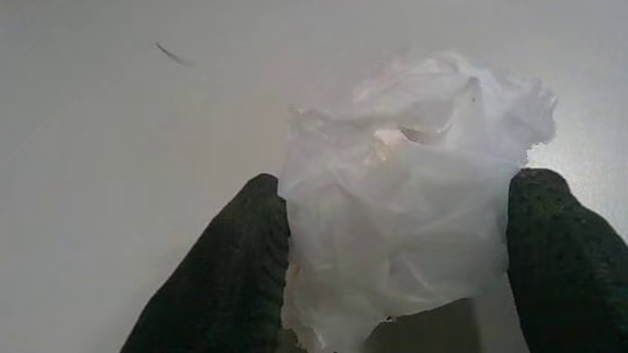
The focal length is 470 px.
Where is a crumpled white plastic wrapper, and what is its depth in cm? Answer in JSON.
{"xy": [416, 183], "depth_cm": 8.4}
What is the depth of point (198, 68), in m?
0.214
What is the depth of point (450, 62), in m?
0.099
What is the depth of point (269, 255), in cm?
8.0
